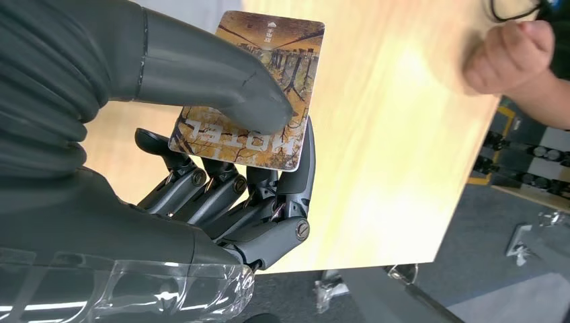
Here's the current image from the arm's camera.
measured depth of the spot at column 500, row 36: 32.8 cm
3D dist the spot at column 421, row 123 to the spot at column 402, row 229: 15.0 cm
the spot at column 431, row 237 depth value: 44.9 cm
